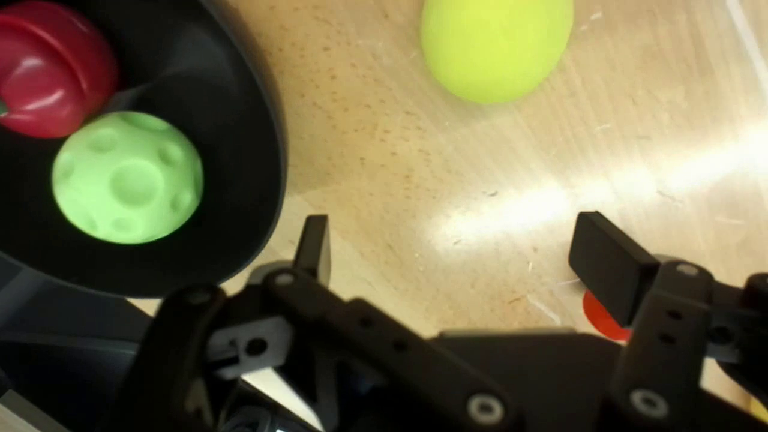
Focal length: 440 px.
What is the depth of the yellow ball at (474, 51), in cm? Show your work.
Physical span ~ 5.4 cm
Edges: (423, 51), (563, 51)
Apparent span = 563 - 423 = 140 px
Depth = focal length * physical span / apparent span = 440 * 5.4 / 140 = 17.0 cm
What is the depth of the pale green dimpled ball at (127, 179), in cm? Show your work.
Physical span ~ 5.9 cm
Edges: (90, 123), (165, 235)
Apparent span = sqrt((165 - 90)**2 + (235 - 123)**2) = 135 px
Depth = focal length * physical span / apparent span = 440 * 5.9 / 135 = 19.2 cm
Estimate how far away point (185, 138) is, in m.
0.221
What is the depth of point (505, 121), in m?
0.234
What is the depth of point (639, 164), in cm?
24.4
